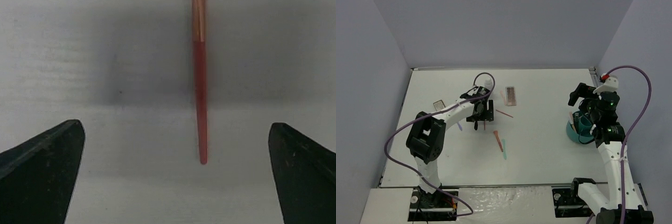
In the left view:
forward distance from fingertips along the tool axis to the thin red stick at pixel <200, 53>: 1.4 inches
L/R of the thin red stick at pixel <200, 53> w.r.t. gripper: Right
